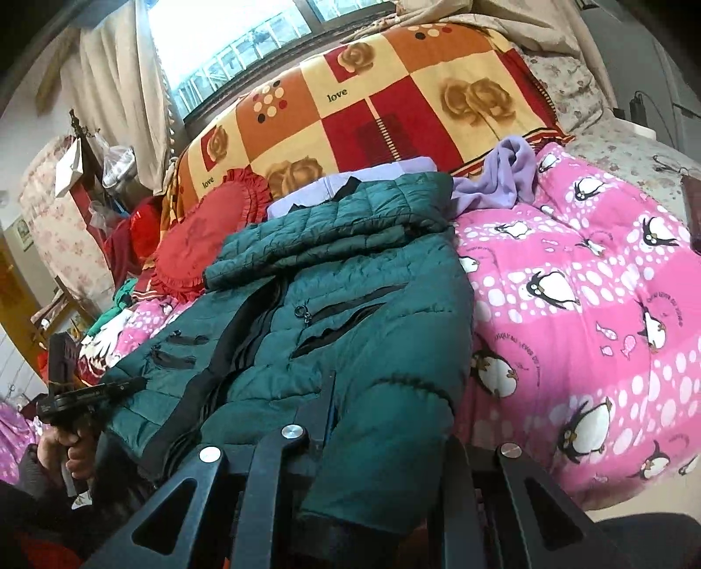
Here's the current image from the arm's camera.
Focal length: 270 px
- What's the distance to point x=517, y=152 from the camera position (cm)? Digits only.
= 35.2
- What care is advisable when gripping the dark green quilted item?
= It should be gripped gently by the padded fabric, so that the zips do not snag.
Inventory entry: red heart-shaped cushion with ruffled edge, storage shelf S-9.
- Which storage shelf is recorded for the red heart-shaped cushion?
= Shelf S-9
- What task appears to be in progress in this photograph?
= A green padded jacket appears to be being folded or arranged with hand-held grippers.
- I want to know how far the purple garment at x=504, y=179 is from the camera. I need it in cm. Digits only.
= 39.5
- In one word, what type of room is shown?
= Bedroom
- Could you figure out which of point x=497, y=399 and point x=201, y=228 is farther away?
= point x=201, y=228
